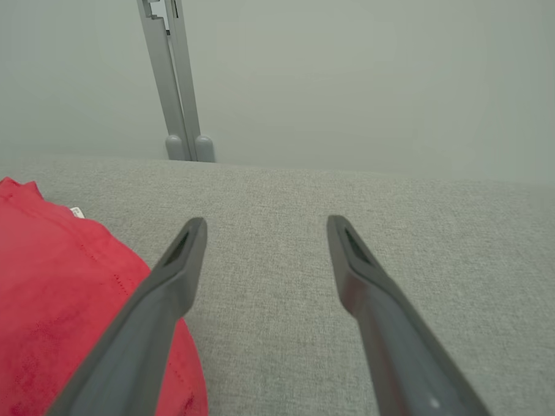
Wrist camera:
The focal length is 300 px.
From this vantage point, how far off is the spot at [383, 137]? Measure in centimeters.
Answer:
61.7 centimeters
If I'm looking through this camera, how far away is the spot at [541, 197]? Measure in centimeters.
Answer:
31.9 centimeters
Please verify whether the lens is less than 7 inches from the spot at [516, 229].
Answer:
No
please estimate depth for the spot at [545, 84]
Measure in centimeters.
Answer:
53.3 centimeters
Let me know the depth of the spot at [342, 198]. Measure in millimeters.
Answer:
295 millimeters
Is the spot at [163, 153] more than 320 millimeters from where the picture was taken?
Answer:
Yes
